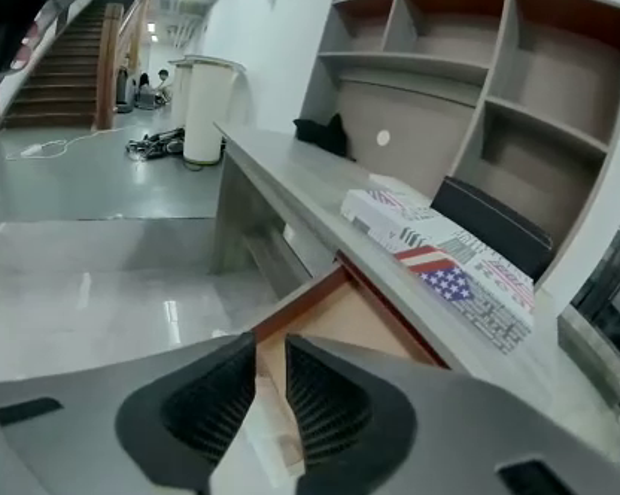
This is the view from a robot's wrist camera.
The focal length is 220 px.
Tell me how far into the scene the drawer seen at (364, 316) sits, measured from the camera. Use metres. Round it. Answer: 0.33
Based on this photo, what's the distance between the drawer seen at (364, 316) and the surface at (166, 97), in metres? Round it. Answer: 5.63
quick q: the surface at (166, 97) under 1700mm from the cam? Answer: No
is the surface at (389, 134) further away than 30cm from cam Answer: Yes
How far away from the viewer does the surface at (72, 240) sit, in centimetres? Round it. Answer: 63
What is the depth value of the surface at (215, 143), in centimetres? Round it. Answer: 149
